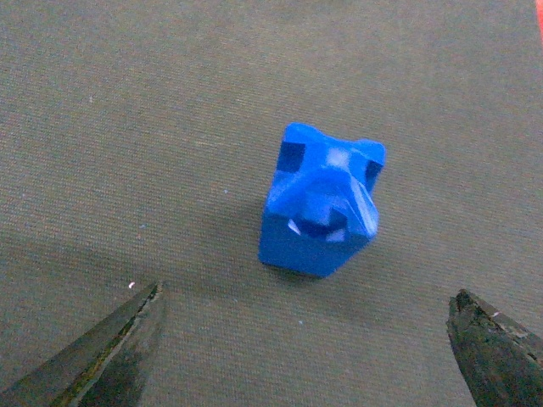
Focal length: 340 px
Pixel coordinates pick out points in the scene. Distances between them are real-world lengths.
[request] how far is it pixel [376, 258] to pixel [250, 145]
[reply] Roughly 111 millimeters in a straight line.
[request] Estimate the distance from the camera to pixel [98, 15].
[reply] Maybe 269 millimeters.
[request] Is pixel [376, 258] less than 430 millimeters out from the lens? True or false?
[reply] true
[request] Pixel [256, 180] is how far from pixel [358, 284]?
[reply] Around 91 millimeters, point to point.
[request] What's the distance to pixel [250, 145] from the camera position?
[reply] It's about 234 millimeters away.
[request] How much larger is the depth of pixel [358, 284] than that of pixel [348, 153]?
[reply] Depth difference is 68 millimeters.
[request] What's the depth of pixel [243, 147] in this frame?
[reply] 232 millimeters or so.
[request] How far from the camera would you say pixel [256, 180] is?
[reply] Approximately 223 millimeters.
